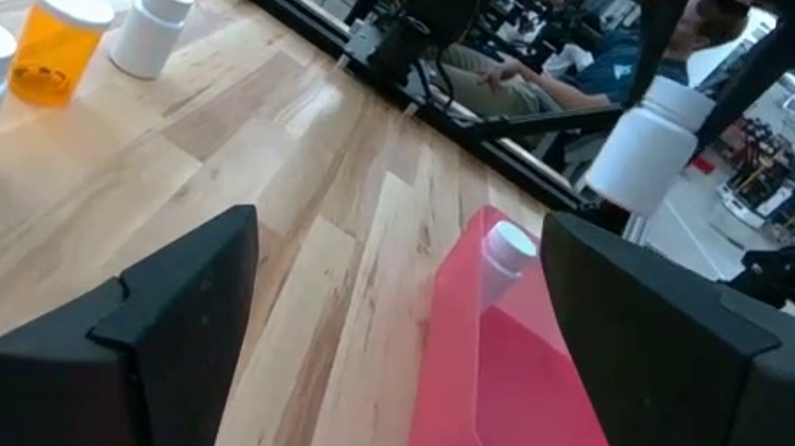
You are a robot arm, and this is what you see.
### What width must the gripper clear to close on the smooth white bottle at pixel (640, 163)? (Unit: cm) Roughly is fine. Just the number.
4

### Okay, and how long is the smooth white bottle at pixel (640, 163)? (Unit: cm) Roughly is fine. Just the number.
7

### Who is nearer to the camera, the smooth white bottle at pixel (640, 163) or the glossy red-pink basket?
smooth white bottle

